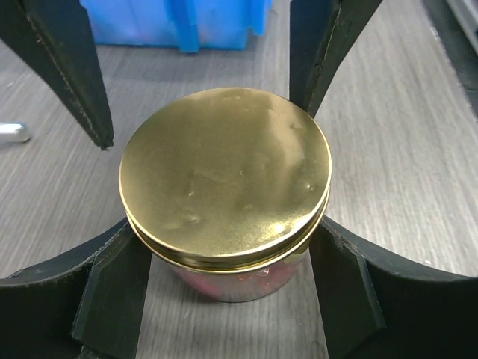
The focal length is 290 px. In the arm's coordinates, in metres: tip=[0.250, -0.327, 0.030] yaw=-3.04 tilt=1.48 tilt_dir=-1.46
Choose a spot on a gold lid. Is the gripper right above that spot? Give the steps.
Gold lid: pixel (225, 171)
Going straight down, the gripper lands at: (233, 217)
Gap right in the image ~ 0.001 m
Gap up in the image ~ -0.007 m (measured parallel to the ground, though from here the point appears above the landing spot)
Image right, in the arm's axes = (cos(yaw), sin(yaw)) = (cos(-3.04), sin(-3.04)) = (-0.995, -0.101)
Image up, in the arm's axes = (-sin(yaw), cos(yaw)) = (0.101, -0.995)
Move = gap right * image right + gap up * image up = 0.001 * (-0.995, -0.101) + (-0.007) * (0.101, -0.995) = (-0.002, 0.007) m
Goal = tip + move = (0.250, -0.327) + (-0.002, 0.007) = (0.248, -0.320) m
Distance to move = sqrt((-0.002)**2 + 0.007**2) = 0.007 m
Lined up (within 0.02 m)? 0.007 < 0.02, so yes
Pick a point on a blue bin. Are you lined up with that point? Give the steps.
Blue bin: pixel (190, 25)
Going straight down, the gripper lands at: (233, 217)
Gap right in the image ~ -0.036 m
Gap up in the image ~ 0.168 m
Image right, in the arm's axes = (cos(yaw), sin(yaw)) = (cos(-3.04), sin(-3.04)) = (-0.995, -0.101)
Image up, in the arm's axes = (-sin(yaw), cos(yaw)) = (0.101, -0.995)
Move = gap right * image right + gap up * image up = -0.036 * (-0.995, -0.101) + 0.168 * (0.101, -0.995) = (0.053, -0.164) m
Goal = tip + move = (0.250, -0.327) + (0.053, -0.164) = (0.303, -0.491) m
Distance to move = sqrt(0.053**2 + (-0.164)**2) = 0.172 m
Lined up (within 0.02 m)? 0.172 >= 0.02, so no
